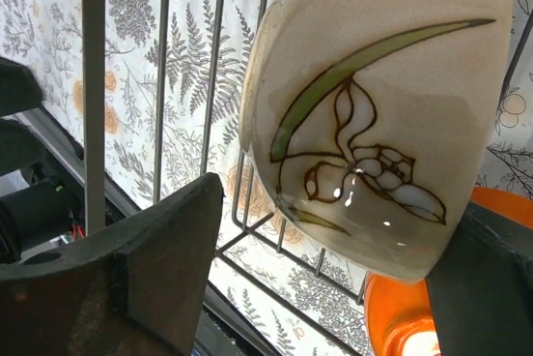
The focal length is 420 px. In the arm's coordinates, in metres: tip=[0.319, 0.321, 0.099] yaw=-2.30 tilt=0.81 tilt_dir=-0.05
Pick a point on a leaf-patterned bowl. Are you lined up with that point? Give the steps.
Leaf-patterned bowl: pixel (372, 87)
Where the gripper would land if it went straight down: (414, 122)
Error right in the picture ≈ 0.037 m (measured in the arm's xy plane; from this camera angle, the point appears left of the landing spot)
Error up in the picture ≈ 0.041 m
Picture right, in the arm's axes = (cos(yaw), sin(yaw)) = (cos(-2.30), sin(-2.30)) = (-0.666, -0.746)
Picture up, in the arm's axes = (-sin(yaw), cos(yaw)) = (0.746, -0.666)
Move = error right * picture right + error up * picture up = 0.037 * (-0.666, -0.746) + 0.041 * (0.746, -0.666) = (0.006, -0.055) m
Target = tip + move = (0.319, 0.321) + (0.006, -0.055) = (0.325, 0.266) m
Length of the move = sqrt(0.006^2 + (-0.055)^2) = 0.055 m
Lined up (within 0.02 m)? 0.055 >= 0.02, so no
